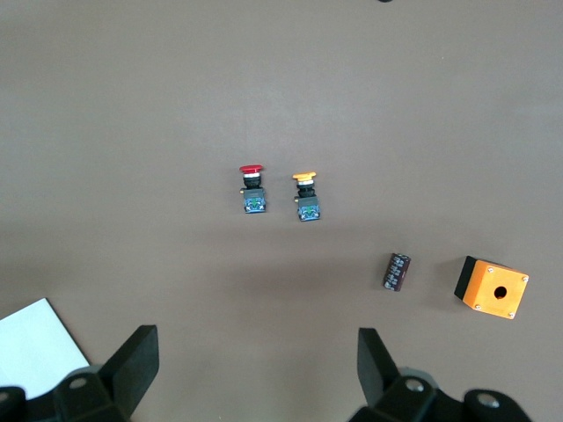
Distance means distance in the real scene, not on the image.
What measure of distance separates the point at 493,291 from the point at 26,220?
81.2 cm

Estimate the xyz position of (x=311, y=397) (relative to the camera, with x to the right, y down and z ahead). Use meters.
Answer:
(0.054, 0.355, 0.646)

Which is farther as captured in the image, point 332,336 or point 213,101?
point 332,336

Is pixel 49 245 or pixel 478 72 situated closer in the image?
pixel 478 72

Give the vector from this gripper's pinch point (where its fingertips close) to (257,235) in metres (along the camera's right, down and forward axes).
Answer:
(-0.036, -0.019, 0.438)

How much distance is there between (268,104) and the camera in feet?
1.866

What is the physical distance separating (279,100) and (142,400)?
0.615 m

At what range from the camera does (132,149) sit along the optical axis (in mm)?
582

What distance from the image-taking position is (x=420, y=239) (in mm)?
600

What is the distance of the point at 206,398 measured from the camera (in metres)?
0.648

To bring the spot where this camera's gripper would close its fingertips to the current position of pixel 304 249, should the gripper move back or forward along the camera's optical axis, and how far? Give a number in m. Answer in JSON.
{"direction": "forward", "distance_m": 0.441}

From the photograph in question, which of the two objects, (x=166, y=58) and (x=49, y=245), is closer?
(x=166, y=58)

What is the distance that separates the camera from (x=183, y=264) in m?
0.610

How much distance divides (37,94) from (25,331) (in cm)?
39.5

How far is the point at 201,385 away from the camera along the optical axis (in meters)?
0.644

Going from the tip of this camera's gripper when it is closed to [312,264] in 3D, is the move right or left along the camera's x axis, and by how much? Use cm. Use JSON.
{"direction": "right", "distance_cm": 6.2}

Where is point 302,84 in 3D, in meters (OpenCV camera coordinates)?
(0.031, -0.212, 0.564)

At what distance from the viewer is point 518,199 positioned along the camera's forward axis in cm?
58.8

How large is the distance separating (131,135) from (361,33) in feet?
1.375

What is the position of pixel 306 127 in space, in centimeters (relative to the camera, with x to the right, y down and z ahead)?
(3.8, -14.2, 57.4)

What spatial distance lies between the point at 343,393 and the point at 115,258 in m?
0.493

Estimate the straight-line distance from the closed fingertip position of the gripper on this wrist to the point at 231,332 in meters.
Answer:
0.500

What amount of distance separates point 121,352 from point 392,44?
0.590 meters

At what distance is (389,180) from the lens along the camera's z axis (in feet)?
1.921

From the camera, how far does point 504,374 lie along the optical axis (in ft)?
2.089
